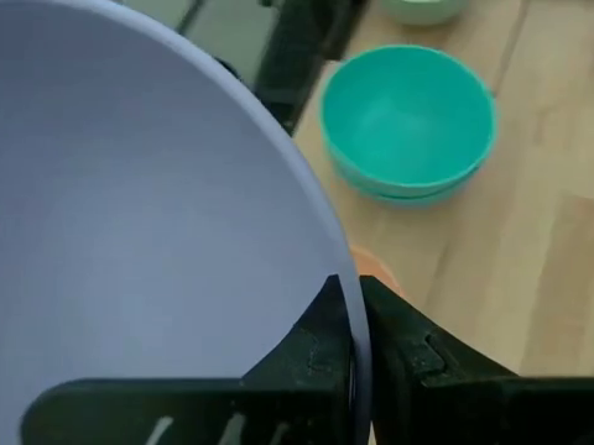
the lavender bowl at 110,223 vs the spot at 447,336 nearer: The spot at 447,336.
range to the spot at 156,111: 11.6 centimeters.
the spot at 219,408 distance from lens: 3.5 centimeters.
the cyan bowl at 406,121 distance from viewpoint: 40.1 centimeters.
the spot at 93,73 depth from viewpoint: 11.1 centimeters.
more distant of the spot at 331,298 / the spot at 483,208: The spot at 483,208.
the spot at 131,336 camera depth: 15.0 centimeters.
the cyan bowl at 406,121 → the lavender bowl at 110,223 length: 32.9 centimeters.
